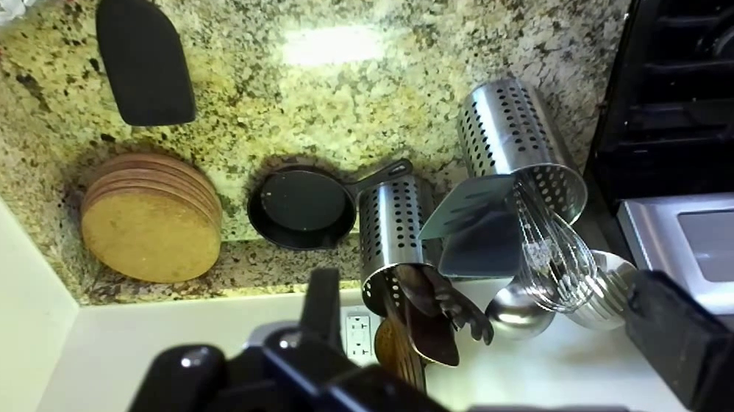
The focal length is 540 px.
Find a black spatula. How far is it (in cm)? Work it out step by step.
Location: (139, 40)
Opposite edges: (103, 63), (179, 42)
Size in the image = sqrt((179 - 103)^2 + (63 - 42)^2) = 79 px
Real size ≈ 9.7 cm
Depth = focal length * real size / size in the image = 540 * 9.7 / 79 = 66.3 cm
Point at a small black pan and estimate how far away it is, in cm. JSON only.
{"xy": [303, 203], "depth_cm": 80.4}
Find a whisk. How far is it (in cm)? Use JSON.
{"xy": [557, 261], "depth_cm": 62.7}
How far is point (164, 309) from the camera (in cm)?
80.4
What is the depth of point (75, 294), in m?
0.792
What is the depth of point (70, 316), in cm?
78.8
